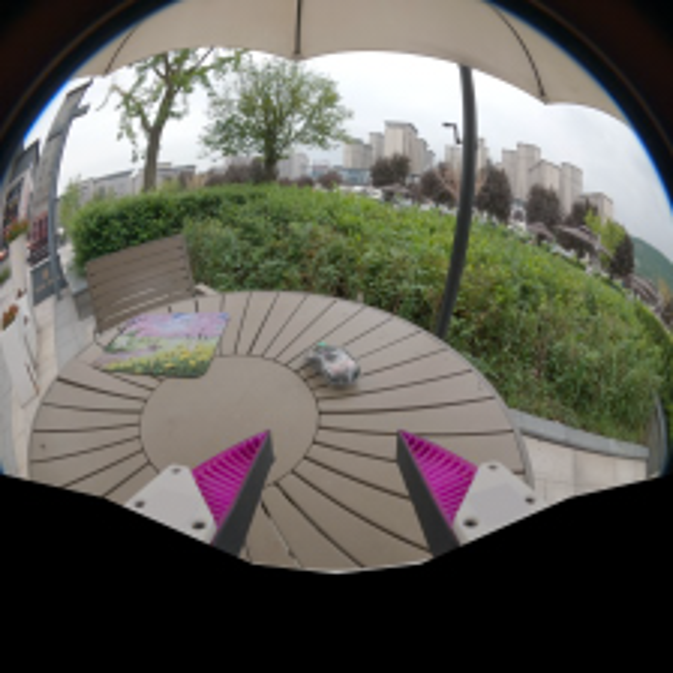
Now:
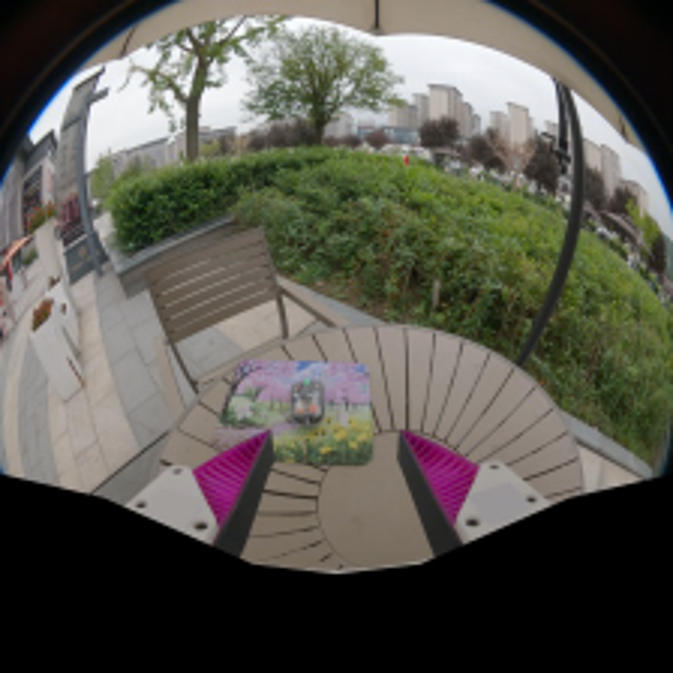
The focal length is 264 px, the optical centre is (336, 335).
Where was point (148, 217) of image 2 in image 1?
[103, 242]
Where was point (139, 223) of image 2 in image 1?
[95, 247]
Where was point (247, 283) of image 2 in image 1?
[167, 283]
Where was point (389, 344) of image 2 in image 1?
[258, 301]
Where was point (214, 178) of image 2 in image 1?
[164, 209]
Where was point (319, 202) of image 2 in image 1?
[256, 232]
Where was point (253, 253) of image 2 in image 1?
[174, 256]
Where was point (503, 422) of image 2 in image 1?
[365, 354]
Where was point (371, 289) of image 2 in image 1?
hidden
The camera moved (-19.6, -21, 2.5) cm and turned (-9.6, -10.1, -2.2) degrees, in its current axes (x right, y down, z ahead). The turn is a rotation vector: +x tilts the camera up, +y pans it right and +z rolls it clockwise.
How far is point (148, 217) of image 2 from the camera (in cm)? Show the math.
Match in image 1: (103, 242)
Lens distortion: too large to triangulate
Depth by eye ≈ 221.9 cm
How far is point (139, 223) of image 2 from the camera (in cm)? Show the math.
Match in image 1: (95, 247)
Lens distortion: too large to triangulate
Depth by eye ≈ 216.1 cm
